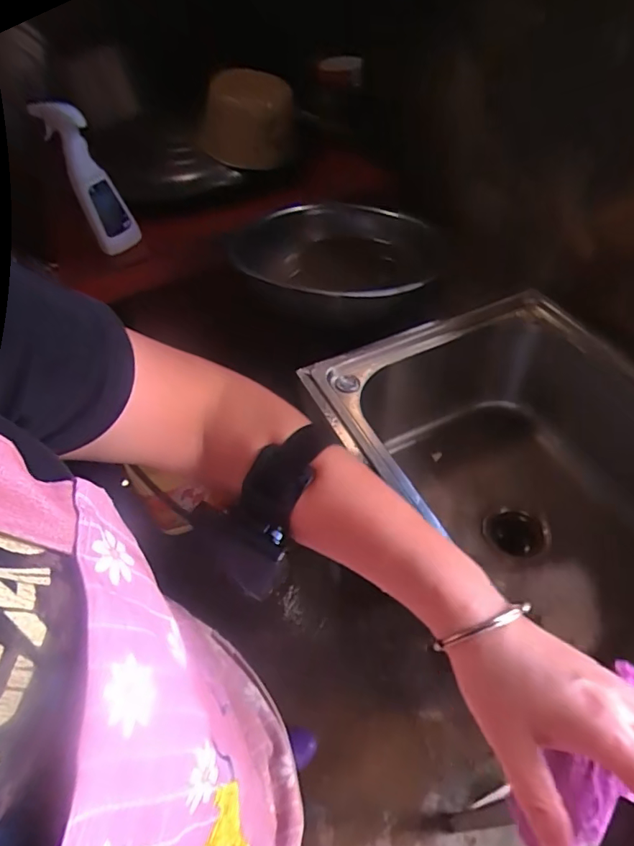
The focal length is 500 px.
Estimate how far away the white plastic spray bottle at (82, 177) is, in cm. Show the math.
Edges: (49, 101), (128, 251)
Real size ≈ 32.0 cm
Size in pixels = √((128 − 49)² + (251 − 101)²) = 170 px
Depth = focal length × real size ÷ size in pixels = 500 × 32.0 ÷ 170 = 94.1 cm
